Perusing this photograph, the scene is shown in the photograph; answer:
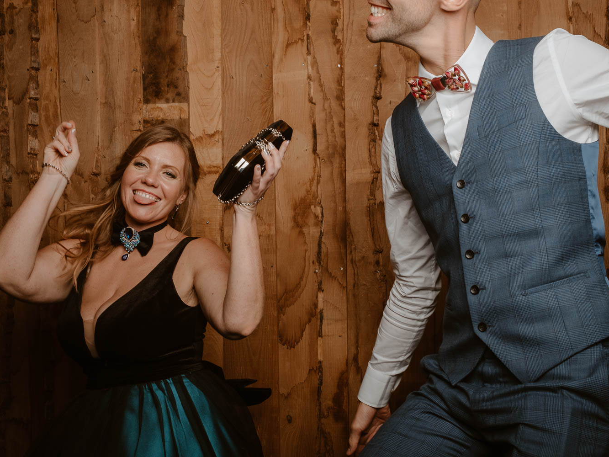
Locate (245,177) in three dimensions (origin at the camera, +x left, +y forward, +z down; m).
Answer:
(0.15, 1.27, -0.13)

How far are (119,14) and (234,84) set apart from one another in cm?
58

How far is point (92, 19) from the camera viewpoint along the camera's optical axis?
2088 millimetres

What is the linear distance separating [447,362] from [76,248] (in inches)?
47.4

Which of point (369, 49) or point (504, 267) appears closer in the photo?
point (504, 267)

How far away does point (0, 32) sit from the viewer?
2144mm

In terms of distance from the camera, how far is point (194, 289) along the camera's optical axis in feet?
4.88

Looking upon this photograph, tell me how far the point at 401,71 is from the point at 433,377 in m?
1.12

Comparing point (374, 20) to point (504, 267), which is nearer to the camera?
point (504, 267)

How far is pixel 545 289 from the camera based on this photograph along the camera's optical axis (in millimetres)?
994

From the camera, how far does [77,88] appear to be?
6.89 feet

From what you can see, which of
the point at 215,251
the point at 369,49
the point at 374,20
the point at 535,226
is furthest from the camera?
the point at 369,49

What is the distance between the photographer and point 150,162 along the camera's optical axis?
5.35 ft

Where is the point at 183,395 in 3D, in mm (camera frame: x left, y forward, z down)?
(327, 1368, 454)

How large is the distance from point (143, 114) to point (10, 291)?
0.87 metres

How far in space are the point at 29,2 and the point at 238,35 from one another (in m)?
0.92

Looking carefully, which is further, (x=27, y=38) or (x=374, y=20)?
(x=27, y=38)

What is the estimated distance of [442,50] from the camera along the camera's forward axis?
1237 millimetres

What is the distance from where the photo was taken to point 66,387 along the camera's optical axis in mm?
2057

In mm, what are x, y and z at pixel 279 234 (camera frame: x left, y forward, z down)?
(94, 1922, 24)

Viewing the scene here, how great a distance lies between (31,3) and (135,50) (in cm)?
51

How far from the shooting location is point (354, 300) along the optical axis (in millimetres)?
1872

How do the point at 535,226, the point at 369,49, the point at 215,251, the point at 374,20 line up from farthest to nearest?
the point at 369,49, the point at 215,251, the point at 374,20, the point at 535,226
